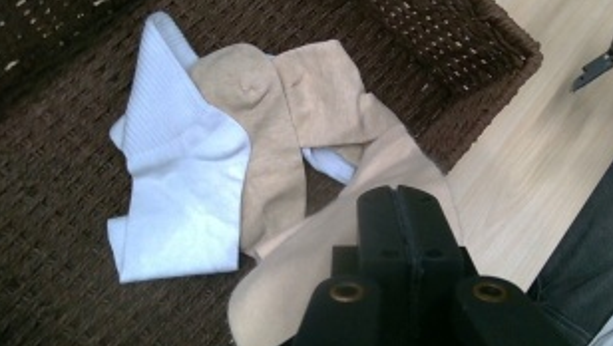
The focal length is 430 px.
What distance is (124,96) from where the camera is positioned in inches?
13.57

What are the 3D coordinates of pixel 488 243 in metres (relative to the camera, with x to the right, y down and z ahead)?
(0.169, 0.065, 0.381)

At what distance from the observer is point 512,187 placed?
39.4cm

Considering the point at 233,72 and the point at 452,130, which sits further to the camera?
the point at 233,72

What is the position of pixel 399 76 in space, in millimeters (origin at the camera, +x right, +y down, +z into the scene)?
(83, -86, 384)

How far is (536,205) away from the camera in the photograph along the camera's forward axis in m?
0.395

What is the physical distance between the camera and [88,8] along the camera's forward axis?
33.8 cm

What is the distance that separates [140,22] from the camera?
0.354 meters

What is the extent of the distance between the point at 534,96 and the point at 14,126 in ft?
1.446

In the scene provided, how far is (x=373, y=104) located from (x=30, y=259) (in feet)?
0.893

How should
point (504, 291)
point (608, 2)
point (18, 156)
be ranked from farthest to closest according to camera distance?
point (608, 2)
point (18, 156)
point (504, 291)

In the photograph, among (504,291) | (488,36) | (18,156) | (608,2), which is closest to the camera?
(504,291)

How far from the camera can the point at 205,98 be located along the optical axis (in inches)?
12.85

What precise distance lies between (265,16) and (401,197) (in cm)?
29.6

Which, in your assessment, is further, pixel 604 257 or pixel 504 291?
pixel 604 257

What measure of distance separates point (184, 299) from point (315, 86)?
7.54 inches

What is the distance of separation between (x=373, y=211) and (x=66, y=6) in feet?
1.004

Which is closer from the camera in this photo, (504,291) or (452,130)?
(504,291)

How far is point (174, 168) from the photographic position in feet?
1.081

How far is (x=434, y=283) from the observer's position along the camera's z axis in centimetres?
7.8

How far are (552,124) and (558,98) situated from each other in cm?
2.9

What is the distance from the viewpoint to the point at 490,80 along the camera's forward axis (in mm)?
324

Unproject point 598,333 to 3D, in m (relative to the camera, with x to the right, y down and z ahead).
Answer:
(0.326, 0.179, 0.440)
